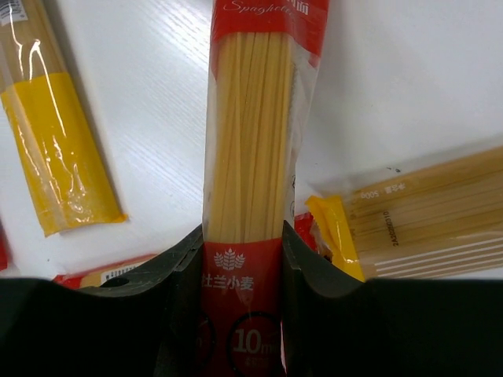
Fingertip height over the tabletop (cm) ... 12
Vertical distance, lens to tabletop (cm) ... 26
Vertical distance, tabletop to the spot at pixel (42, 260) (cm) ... 0
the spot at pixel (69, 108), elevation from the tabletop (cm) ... 2
